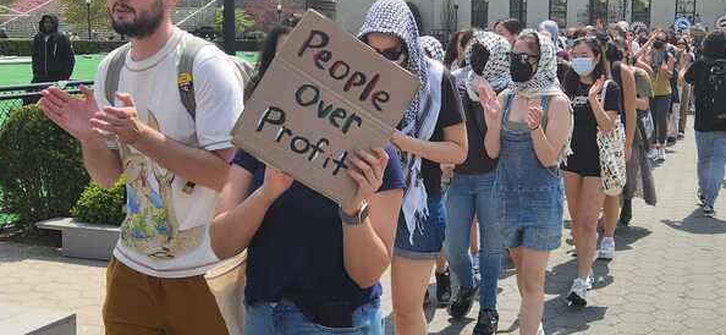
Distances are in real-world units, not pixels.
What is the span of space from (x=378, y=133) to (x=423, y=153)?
183cm

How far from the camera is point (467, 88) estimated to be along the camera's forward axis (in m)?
6.89

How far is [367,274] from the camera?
2.77 metres

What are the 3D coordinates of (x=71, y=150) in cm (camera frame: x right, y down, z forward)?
(-271, -15, 879)

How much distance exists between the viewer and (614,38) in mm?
13822

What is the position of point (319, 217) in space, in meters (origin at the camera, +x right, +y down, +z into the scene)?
(-0.13, 0.15, 2.85)

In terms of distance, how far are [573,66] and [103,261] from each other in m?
4.36

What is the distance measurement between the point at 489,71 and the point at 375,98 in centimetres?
422

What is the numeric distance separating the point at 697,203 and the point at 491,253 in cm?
606

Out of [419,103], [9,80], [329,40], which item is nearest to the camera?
[329,40]

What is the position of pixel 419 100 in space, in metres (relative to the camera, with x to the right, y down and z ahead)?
(0.27, -0.32, 4.39)

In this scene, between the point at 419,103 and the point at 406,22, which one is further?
the point at 419,103

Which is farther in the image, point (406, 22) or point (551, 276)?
point (551, 276)

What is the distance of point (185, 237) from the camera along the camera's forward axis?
3.39 m

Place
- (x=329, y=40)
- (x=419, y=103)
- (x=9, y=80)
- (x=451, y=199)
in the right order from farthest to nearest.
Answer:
(x=9, y=80)
(x=451, y=199)
(x=419, y=103)
(x=329, y=40)

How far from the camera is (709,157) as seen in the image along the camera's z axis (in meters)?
10.4

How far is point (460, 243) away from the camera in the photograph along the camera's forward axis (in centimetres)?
632

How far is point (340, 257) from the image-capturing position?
2838 mm

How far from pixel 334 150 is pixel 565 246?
7.02 meters

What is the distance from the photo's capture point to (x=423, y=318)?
461 cm

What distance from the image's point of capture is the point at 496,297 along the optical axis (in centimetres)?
672

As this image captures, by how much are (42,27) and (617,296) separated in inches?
376

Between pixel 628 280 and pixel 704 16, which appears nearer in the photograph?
pixel 628 280
